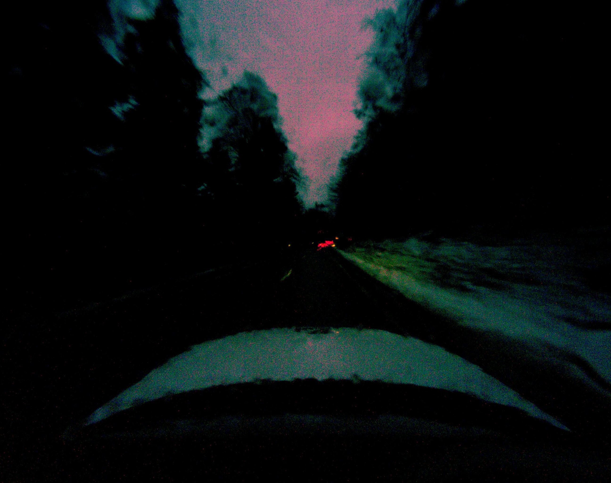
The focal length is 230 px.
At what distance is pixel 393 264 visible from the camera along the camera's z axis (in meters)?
11.1

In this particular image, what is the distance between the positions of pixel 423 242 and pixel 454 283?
443cm

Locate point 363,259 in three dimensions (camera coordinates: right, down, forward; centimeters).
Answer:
(393, 135, 1659)

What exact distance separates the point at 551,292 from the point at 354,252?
678 inches

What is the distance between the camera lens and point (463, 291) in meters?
5.82

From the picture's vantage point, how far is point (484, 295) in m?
5.14

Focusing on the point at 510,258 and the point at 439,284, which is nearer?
the point at 510,258

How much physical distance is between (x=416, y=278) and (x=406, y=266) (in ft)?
5.68

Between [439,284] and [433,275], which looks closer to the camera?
[439,284]

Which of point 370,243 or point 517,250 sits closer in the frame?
point 517,250

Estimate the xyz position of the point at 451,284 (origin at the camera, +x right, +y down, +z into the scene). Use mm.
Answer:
(4109, 1251, 6617)

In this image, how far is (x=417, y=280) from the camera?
7.98 m

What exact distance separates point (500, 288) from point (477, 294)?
18.2 inches

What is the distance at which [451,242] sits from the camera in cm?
860

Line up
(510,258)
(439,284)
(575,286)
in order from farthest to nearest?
(439,284), (510,258), (575,286)

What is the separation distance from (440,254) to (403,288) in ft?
8.72

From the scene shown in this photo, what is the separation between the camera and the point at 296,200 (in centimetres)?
4636

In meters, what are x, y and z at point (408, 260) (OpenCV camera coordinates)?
(4.41, 0.91, 10.17)

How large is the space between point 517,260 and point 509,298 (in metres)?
1.46

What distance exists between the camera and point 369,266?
1253cm

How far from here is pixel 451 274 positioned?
7.02 meters

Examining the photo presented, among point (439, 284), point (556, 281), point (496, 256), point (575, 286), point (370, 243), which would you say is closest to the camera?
point (575, 286)

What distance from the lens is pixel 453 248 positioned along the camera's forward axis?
322 inches
